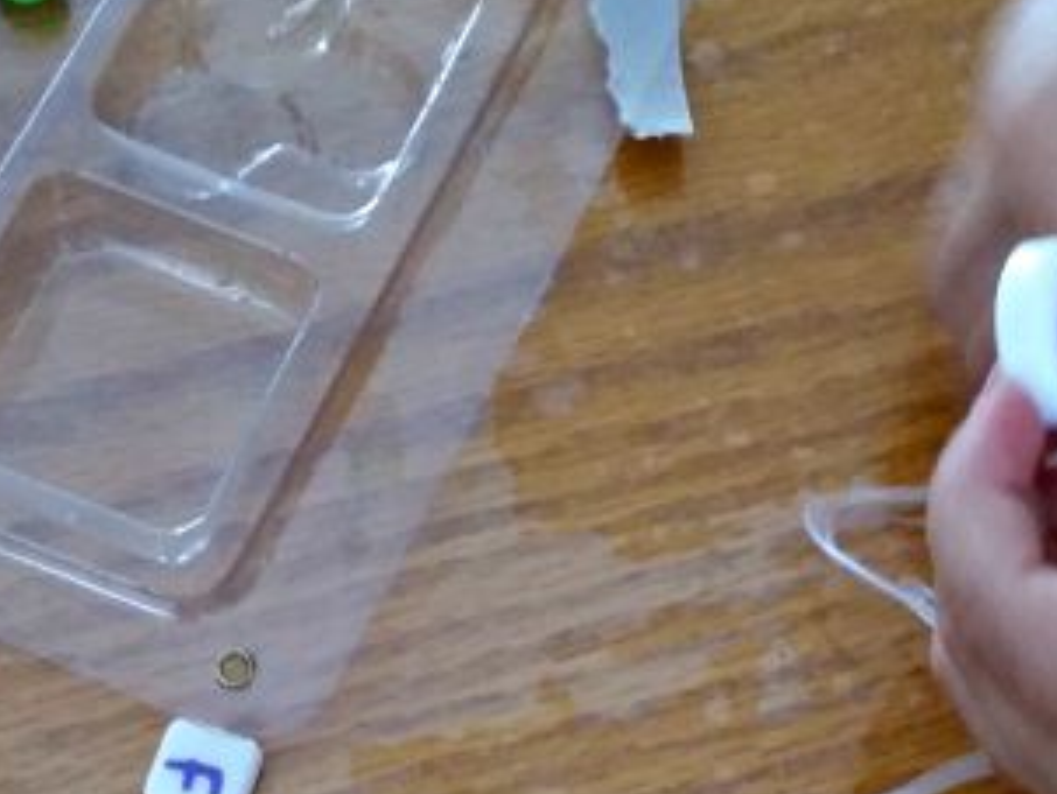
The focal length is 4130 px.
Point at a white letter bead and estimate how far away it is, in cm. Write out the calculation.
Position in the image: (1048, 323)
Edge pixels: (1048, 428), (1051, 239)
Size in pixels = sqrt((1051 - 1048)^2 + (428 - 239)^2) = 189 px
Actual size: about 1.9 cm
Depth = focal length * actual size / size in pixels = 4130 * 1.9 / 189 = 41.5 cm
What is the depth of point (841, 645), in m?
0.440
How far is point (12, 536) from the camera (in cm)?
44.8
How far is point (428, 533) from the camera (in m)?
0.446
